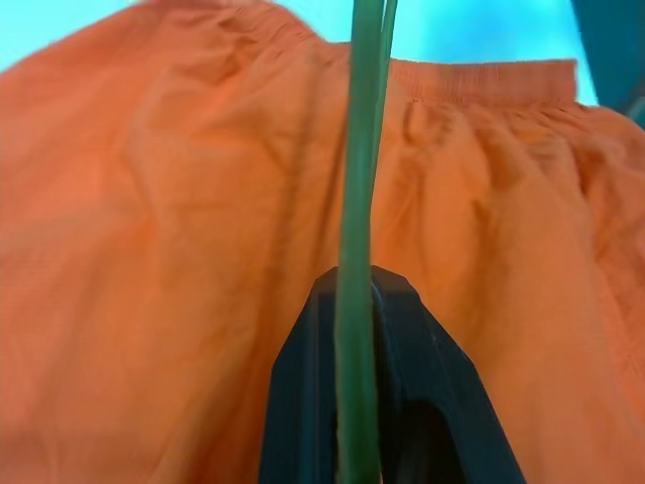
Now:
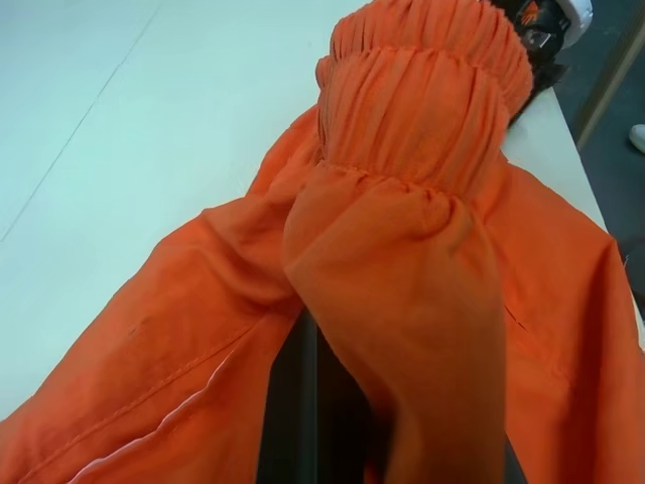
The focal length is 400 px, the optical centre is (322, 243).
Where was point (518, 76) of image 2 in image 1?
moved
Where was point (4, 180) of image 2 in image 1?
out of view
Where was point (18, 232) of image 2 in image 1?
out of view
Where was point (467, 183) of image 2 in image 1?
moved
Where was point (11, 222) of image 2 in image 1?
out of view
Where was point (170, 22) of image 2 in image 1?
out of view
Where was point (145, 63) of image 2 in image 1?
out of view
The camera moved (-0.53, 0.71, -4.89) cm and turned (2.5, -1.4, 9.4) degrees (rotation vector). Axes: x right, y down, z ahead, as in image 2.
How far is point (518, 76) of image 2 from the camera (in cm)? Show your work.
Same point in image 1: it moved, so can't triangulate
Estimated depth ≈ 7.2 cm
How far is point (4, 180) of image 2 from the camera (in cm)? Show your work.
Same point in image 1: out of view, so can't triangulate
Estimated depth ≈ 28.7 cm
